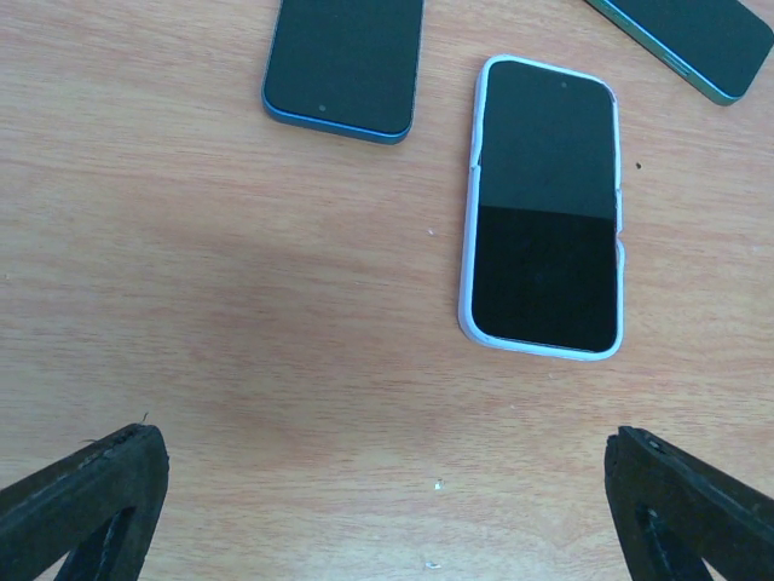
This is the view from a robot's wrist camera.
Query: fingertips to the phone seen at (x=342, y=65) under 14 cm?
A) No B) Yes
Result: A)
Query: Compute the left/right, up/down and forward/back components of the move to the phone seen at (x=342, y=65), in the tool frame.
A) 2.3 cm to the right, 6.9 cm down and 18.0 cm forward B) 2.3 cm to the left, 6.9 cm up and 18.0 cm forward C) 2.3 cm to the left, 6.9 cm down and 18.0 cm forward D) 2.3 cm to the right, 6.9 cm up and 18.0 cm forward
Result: B)
